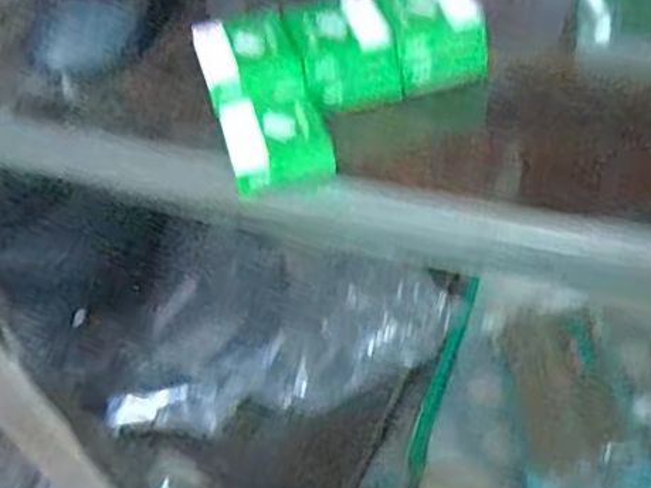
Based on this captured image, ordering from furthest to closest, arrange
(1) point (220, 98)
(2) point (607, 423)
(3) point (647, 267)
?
1. (3) point (647, 267)
2. (2) point (607, 423)
3. (1) point (220, 98)

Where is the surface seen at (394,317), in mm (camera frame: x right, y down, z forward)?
(61, 64, 712)

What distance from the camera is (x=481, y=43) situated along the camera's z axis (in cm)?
39.4

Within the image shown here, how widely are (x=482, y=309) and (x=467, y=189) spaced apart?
4.35 inches

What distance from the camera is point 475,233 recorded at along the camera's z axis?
72.0 centimetres

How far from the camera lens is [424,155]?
0.701 m

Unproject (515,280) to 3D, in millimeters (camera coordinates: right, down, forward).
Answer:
(172, 33, 723)

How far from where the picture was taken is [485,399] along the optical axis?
2.191ft

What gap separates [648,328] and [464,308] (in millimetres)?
162

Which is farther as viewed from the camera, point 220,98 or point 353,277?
point 353,277

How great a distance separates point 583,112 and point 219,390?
371 mm

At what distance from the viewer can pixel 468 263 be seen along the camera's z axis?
0.724 metres

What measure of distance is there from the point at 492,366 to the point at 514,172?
171 millimetres

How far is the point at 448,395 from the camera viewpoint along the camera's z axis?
68.5cm

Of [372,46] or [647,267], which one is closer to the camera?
[372,46]

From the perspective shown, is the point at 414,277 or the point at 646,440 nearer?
the point at 646,440

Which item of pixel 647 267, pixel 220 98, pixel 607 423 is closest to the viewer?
pixel 220 98

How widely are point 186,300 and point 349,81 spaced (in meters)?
0.356

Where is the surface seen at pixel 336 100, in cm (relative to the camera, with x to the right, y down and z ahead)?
(0.6, -7.0, 39.6)

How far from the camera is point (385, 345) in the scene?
2.327ft

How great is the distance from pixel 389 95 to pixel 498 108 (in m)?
0.308

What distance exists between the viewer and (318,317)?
27.13 inches

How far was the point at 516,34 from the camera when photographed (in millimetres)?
647
